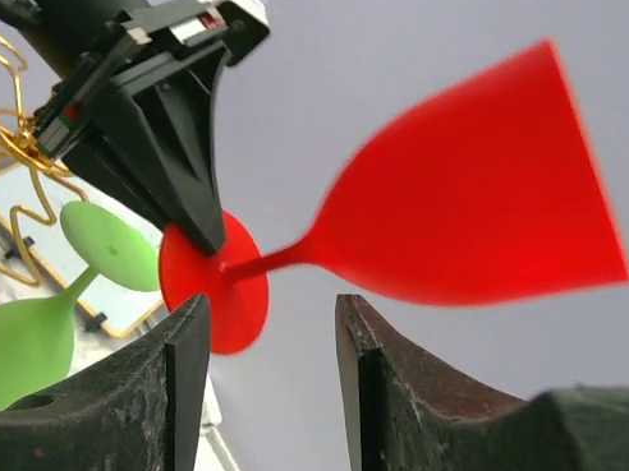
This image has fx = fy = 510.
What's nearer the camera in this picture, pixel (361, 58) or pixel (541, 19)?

Pixel (541, 19)

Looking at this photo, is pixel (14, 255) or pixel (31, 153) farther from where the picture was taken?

Pixel (14, 255)

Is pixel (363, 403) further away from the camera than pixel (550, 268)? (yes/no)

No

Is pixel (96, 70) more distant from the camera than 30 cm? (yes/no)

No

